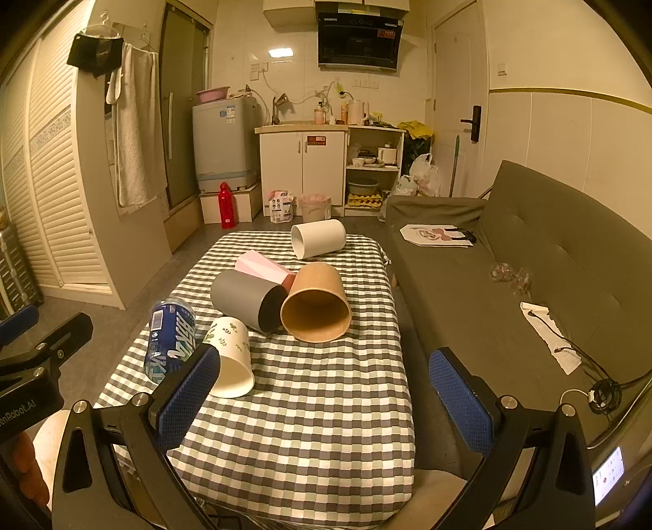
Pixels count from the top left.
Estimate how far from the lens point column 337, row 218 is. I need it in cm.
210.8

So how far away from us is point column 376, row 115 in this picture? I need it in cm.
198.5

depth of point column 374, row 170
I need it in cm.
199.7

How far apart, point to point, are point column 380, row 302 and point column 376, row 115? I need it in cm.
223.2

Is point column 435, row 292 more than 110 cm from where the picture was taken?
No.

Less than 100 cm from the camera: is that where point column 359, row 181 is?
No.

